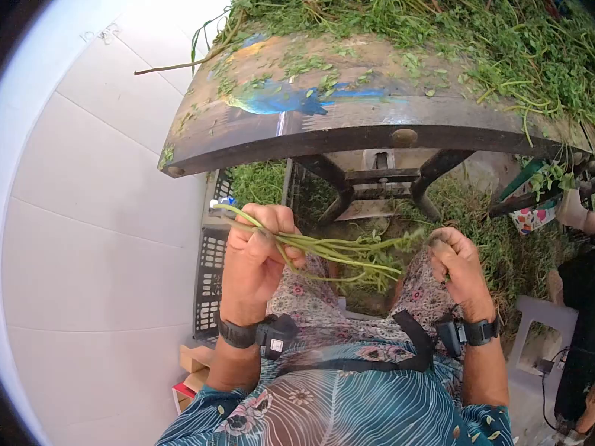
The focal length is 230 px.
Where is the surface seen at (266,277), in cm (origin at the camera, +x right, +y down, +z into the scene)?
(-3.4, 5.9, 24.2)

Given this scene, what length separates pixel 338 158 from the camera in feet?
3.363

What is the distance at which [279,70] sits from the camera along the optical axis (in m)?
0.280

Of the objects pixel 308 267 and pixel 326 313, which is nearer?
pixel 326 313

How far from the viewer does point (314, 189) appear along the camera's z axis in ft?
3.290

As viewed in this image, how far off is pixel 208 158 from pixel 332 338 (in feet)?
1.165

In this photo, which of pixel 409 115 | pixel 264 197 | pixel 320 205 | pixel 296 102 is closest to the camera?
pixel 409 115

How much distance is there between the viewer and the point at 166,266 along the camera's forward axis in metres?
0.991

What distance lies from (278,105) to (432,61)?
21.4cm

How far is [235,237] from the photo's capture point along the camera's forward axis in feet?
0.741

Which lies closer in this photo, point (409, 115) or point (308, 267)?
point (409, 115)

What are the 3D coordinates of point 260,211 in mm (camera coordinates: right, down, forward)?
(-32, -10, 201)

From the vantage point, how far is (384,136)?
0.224 m

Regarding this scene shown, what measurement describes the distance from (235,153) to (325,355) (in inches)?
12.24

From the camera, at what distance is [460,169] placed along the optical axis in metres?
0.810

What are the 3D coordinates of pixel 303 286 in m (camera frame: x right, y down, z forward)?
(0.012, 0.131, 0.461)

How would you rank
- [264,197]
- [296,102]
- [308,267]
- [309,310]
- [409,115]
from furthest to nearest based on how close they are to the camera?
[264,197] → [308,267] → [309,310] → [296,102] → [409,115]

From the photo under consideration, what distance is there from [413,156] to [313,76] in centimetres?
76.6

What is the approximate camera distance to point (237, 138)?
0.877 ft

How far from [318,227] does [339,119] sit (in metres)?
0.751

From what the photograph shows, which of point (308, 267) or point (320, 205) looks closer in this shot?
point (308, 267)

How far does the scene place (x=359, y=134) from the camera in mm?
228

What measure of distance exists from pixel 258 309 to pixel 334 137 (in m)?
0.212
